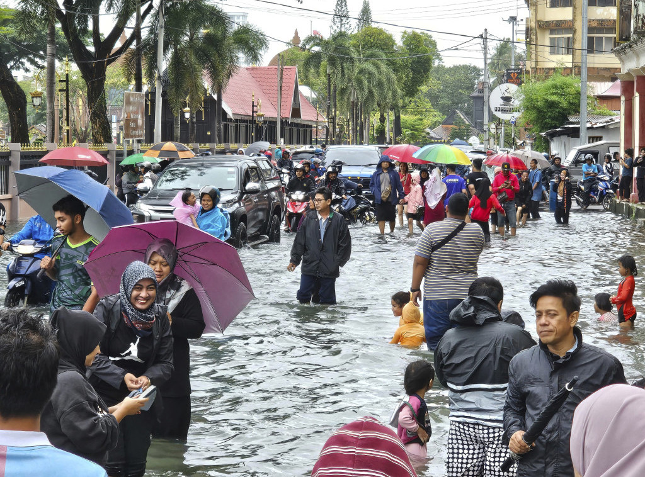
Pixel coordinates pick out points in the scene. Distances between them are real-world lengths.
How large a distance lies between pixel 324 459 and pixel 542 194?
89.8 ft

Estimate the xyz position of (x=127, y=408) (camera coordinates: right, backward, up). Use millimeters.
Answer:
(-967, -4355, -842)

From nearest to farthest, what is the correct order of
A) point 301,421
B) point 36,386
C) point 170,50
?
1. point 36,386
2. point 301,421
3. point 170,50

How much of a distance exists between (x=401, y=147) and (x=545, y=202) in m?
13.3

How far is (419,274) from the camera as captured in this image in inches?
325

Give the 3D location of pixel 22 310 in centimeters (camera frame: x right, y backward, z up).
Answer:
(-104, -305, -25)

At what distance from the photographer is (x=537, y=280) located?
1444cm

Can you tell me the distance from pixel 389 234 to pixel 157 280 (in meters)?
16.6

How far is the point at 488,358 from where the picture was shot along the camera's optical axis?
16.7 feet

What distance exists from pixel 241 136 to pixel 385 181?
167ft

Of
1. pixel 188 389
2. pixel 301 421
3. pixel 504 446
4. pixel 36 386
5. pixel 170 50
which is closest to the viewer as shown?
pixel 36 386

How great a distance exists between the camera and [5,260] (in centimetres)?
1656

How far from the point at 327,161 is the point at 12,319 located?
2561cm

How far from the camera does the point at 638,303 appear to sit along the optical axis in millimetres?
12703

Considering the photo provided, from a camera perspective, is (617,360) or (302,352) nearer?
(617,360)

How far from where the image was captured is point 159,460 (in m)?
6.39

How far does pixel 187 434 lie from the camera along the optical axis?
6.66 meters

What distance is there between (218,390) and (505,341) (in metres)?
3.88

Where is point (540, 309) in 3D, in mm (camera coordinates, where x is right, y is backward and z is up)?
(1092, -4395, -355)

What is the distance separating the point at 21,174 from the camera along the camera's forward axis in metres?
8.06

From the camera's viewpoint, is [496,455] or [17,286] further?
[17,286]

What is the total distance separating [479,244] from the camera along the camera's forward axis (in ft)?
26.8
